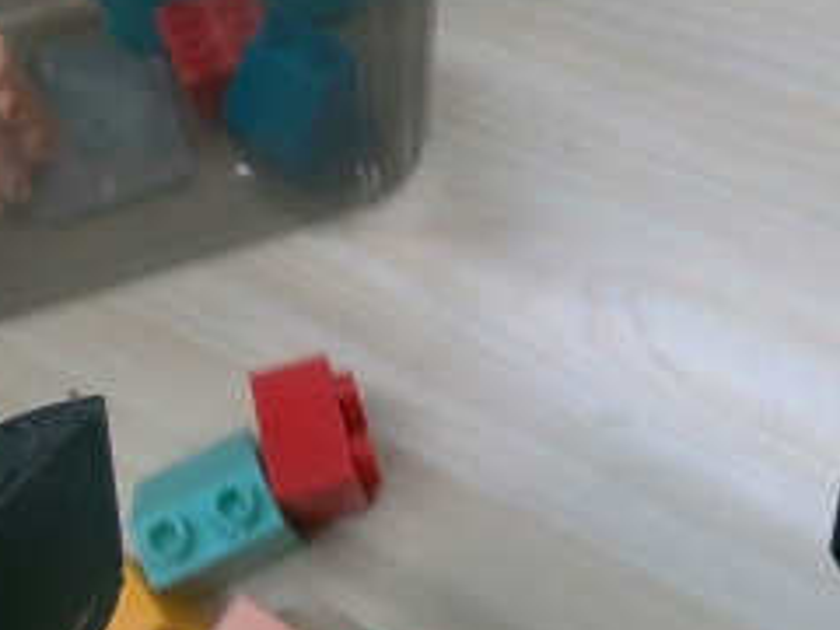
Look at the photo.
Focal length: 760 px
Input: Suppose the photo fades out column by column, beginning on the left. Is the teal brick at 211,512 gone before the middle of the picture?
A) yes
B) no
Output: A
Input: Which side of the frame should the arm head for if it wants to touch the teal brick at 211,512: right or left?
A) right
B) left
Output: B
